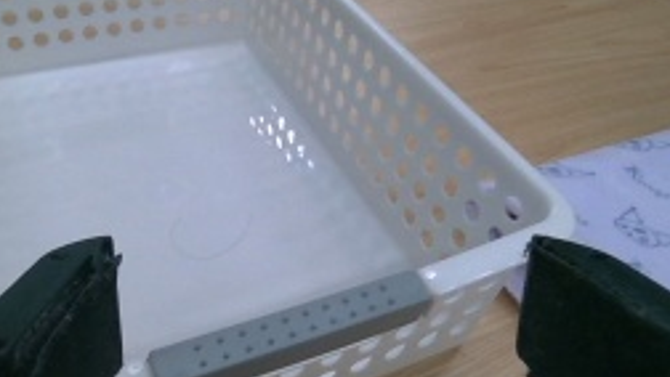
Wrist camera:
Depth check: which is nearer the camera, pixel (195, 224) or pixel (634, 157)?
Pixel (195, 224).
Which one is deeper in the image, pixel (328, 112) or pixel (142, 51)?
Pixel (142, 51).
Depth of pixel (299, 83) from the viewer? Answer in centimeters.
Around 34.7 centimetres.
